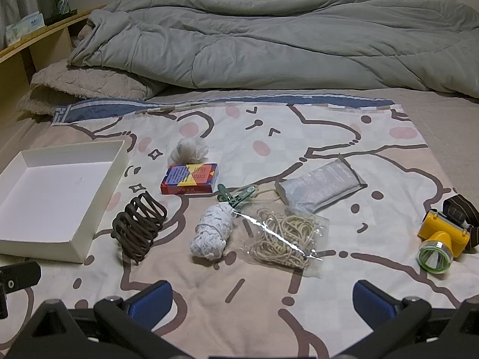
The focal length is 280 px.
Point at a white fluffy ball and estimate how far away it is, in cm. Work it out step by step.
Pixel: (191, 150)
Endpoints: (170, 152), (208, 149)
Apparent size = √((208 − 170)² + (152 − 149)²) = 38 px
True size ≈ 7.1 cm
Distance from the camera = focal length × true size / apparent size = 280 × 7.1 / 38 = 52.3 cm
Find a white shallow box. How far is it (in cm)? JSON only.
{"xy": [105, 186], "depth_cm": 43.4}
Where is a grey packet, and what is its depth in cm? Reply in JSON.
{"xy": [321, 181], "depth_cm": 43.6}
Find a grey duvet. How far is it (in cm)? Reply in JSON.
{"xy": [296, 39], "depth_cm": 72.3}
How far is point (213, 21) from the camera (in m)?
0.779
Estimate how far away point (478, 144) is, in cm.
55.9
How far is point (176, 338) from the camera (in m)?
0.283
